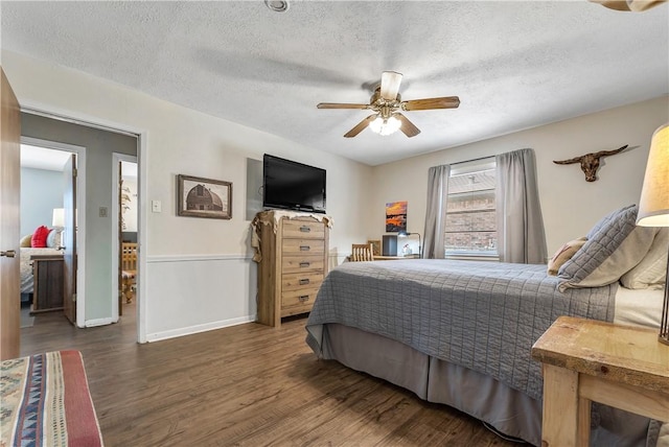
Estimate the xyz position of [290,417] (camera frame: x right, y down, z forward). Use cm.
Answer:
(-24, 105, 157)

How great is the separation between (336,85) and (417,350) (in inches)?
84.9

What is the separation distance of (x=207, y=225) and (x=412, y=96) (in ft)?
8.05

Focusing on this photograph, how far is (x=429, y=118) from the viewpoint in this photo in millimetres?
3160

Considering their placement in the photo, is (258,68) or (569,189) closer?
(258,68)

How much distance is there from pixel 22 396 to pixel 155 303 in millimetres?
2104

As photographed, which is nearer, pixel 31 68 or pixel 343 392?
pixel 343 392

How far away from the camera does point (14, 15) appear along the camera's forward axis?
1.74 meters

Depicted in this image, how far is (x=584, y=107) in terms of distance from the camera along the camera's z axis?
9.45 feet

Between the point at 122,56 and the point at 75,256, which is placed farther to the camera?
the point at 75,256

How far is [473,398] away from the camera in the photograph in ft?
5.06

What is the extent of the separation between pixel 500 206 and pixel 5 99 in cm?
442

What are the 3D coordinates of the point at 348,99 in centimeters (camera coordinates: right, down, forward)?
(13, -118, 278)

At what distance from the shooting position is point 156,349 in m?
2.53

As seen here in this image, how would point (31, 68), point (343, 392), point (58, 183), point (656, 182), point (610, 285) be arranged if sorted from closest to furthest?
point (656, 182), point (610, 285), point (343, 392), point (31, 68), point (58, 183)

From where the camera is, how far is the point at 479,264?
2557mm

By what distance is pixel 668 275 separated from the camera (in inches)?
33.4

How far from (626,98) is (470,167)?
1.59 meters

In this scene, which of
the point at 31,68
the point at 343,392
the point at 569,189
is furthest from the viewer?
the point at 569,189

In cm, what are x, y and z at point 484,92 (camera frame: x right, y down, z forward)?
(134, -118, 261)

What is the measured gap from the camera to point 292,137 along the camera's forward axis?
3.80m

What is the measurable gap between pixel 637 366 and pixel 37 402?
1565 mm

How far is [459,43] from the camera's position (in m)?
1.95
